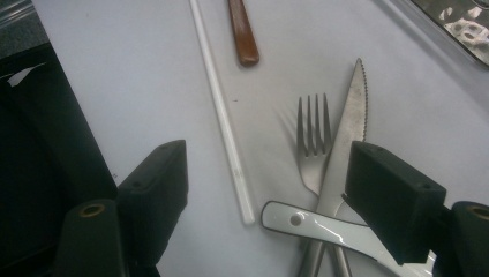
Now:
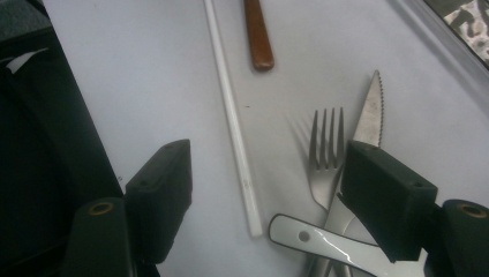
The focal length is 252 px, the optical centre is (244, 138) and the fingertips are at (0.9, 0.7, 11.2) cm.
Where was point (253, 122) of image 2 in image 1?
[241, 115]
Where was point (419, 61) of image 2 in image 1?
[400, 48]
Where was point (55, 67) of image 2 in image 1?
[52, 78]
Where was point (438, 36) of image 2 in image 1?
[417, 23]
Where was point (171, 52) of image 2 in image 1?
[161, 53]
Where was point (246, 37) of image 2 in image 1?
[231, 36]
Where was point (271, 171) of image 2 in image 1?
[261, 160]
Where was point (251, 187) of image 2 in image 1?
[242, 176]
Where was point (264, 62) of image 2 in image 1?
[249, 57]
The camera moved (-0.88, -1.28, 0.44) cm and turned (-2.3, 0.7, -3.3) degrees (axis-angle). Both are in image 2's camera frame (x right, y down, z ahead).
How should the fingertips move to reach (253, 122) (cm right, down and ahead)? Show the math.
Same point in image 1: (241, 115)
Lens distortion: small
Corrected for the turn = (241, 115) rotated by (2.3, -0.7, 3.3) degrees = (240, 105)
Parallax in y = 105 − 122 = -17 px
Pixels from centre = 105 − 138 = -33 px
Depth = (focal length × move down − pixels from centre × move ahead) ÷ parallax = (252 × (-1.28) − (-33) × 0.44) ÷ (-17) = (-322.56 − (-14.52)) ÷ (-17) = -308.04 ÷ (-17) = 18.1 cm
Right of the camera = (x − centre x) × depth ÷ focal length = (253 − 244) × 18.1 ÷ 252 = 0.6 cm
Down from the camera = (y − centre y) × depth ÷ focal length = (122 − 138) × 18.1 ÷ 252 = -1.1 cm
From the fingertips = (right, down, depth) − fingertips = (0.6, -1.1, 18.1) − (0.9, 0.7, 11.2) = (-0.3, -1.8, 6.9) cm
Between the fingers? no
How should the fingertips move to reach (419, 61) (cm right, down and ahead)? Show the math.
Same point in image 1: (400, 48)
Lens distortion: small
Corrected for the turn = (400, 48) rotated by (2.3, -0.7, 3.3) degrees = (403, 46)
Parallax in x = 403 − 419 = -16 px
Pixels from centre = 403 − 244 = 159 px
Depth = (focal length × move right − pixels from centre × move ahead) ÷ parallax = (252 × (-0.88) − 159 × 0.44) ÷ (-16) = (-221.76 − 69.96) ÷ (-16) = -291.72 ÷ (-16) = 18.2 cm
Right of the camera ≈ 12.8 cm
Down from the camera ≈ -5.6 cm
From the fingertips = (right, down, depth) − fingertips = (12.8, -5.6, 18.2) − (0.9, 0.7, 11.2) = (11.9, -6.3, 7.0) cm
Between the fingers? no
